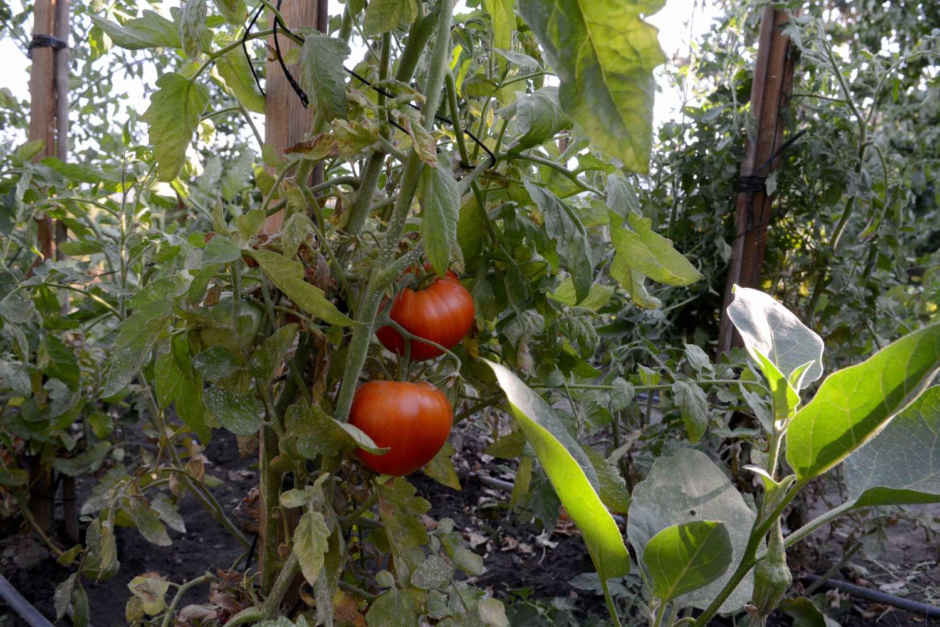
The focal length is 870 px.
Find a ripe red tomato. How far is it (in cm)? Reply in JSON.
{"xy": [402, 423], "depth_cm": 72.7}
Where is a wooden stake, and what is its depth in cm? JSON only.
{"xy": [757, 162], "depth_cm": 156.8}
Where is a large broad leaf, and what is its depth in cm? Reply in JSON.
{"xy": [567, 474], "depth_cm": 50.0}
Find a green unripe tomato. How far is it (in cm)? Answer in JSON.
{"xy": [227, 318], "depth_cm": 72.6}
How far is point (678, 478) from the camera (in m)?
0.629
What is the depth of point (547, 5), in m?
0.437
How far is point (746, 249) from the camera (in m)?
1.581
